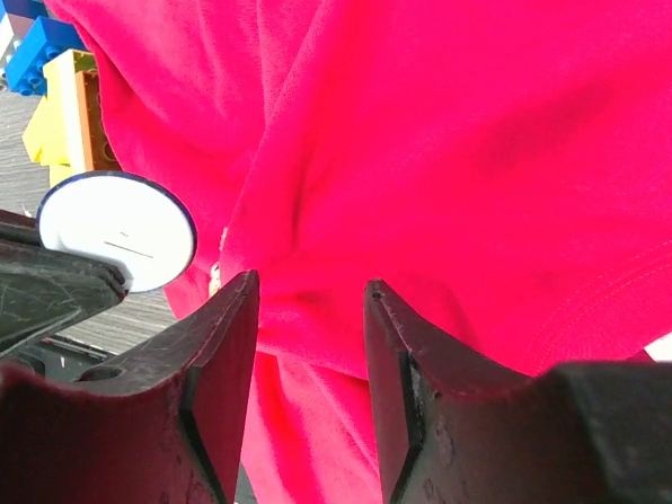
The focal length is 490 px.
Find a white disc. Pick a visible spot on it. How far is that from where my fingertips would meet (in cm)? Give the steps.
Where the fingertips would meet: at (308, 290), depth ≈ 14.9 cm
White disc: at (117, 230), depth ≈ 13.7 cm
Ahead = object depth - fingertip depth = 13.7 - 14.9 = -1.2 cm
Right of the fingertips ≈ -5.4 cm
Down from the fingertips ≈ -1.8 cm
Distance = √(ahead² + right² + down²) = √((-1.2)² + (-5.4)² + (-1.8)²) = 5.8 cm
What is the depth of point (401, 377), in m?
0.081
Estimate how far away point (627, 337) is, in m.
0.161
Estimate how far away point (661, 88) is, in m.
0.151
